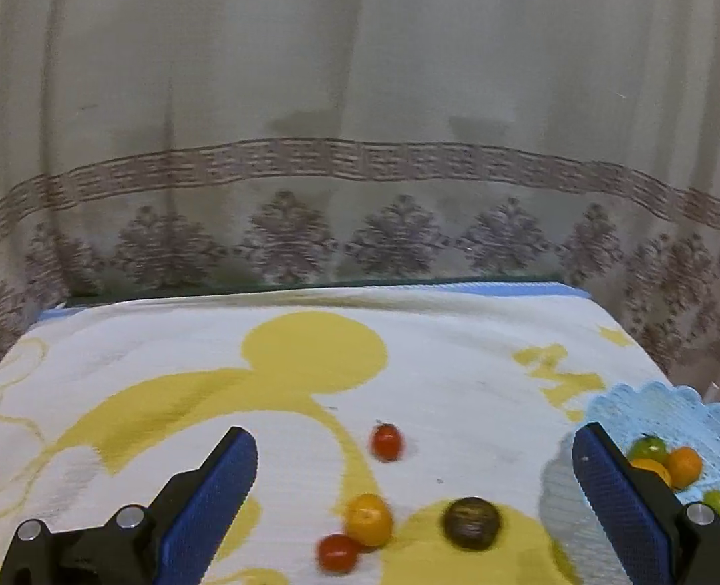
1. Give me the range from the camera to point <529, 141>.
around 49 cm
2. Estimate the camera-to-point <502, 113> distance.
around 47 cm
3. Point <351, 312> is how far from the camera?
around 49 cm
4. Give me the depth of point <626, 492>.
around 7 cm
